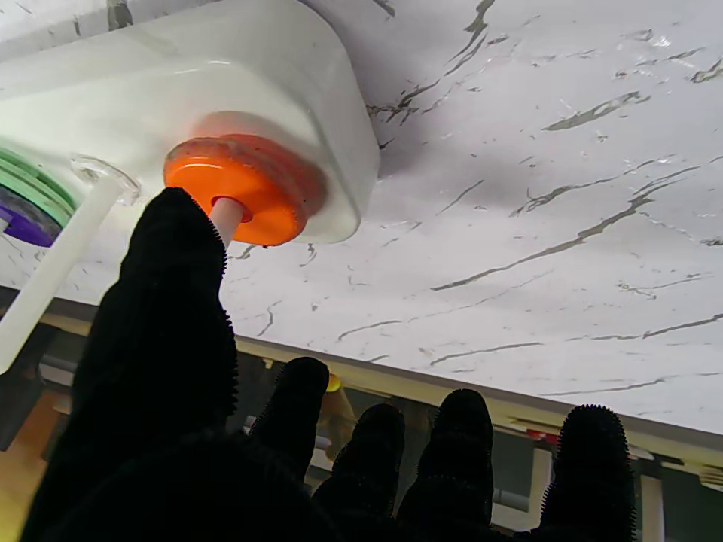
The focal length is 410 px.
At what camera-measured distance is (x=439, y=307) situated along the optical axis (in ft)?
0.882

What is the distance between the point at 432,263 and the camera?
226 mm

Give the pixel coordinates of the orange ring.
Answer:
(237, 190)

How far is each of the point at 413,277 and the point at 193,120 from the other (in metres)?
0.153

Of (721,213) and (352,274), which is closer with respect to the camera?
(721,213)

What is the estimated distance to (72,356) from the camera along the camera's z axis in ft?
2.689

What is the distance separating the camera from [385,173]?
0.575 feet

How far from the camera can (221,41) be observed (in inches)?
4.35

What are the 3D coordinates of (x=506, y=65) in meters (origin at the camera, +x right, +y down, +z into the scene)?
(0.042, -0.059, 0.122)

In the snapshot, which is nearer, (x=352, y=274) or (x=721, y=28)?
(x=721, y=28)

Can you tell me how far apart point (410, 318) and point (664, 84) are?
0.209 meters

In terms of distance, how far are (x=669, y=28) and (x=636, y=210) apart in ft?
0.223

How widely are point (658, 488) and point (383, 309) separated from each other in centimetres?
50.1

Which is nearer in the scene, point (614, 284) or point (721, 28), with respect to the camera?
point (721, 28)

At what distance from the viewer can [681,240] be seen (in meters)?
0.161

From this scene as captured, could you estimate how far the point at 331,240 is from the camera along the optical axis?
0.164 metres

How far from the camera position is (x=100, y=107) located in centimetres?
13.6

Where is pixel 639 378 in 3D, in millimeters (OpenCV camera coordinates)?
(181, 70, 273)
